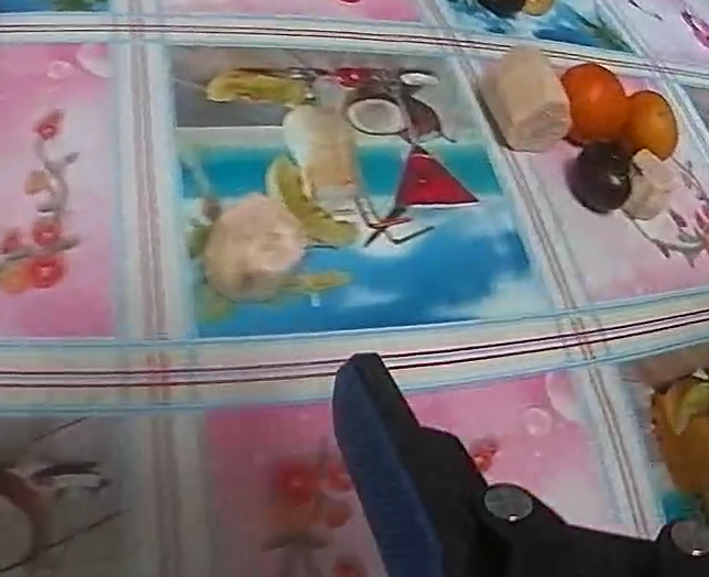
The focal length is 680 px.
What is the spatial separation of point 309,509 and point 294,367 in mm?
42

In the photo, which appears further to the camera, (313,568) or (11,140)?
(11,140)

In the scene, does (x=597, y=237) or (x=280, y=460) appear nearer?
(x=280, y=460)

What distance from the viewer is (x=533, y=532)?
8.2 centimetres

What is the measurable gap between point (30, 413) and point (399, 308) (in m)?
0.115

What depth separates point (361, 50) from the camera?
279mm

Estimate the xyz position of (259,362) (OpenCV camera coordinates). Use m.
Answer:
(-0.026, 0.021, 0.191)

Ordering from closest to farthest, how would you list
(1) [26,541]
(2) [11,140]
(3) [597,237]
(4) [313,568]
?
(1) [26,541] → (4) [313,568] → (2) [11,140] → (3) [597,237]

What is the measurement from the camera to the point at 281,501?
6.76 inches

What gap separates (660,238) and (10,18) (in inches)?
11.42

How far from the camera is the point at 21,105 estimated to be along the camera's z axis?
21.1cm

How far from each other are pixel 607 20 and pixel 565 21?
4.2 centimetres

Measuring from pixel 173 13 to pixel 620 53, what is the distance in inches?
9.85

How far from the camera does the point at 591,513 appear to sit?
0.646 ft

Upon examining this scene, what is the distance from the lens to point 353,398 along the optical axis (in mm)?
114

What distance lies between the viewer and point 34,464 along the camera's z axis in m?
0.154

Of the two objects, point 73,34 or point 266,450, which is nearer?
point 266,450

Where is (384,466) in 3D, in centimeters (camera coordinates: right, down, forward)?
(0.5, 2.6, 9.9)

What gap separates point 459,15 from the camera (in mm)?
316

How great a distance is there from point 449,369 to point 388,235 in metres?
0.051

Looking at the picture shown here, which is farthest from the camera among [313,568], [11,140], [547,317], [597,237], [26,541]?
[597,237]

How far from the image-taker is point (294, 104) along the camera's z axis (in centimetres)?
24.8

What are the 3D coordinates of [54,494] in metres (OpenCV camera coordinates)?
(-0.071, 0.054, 0.152)
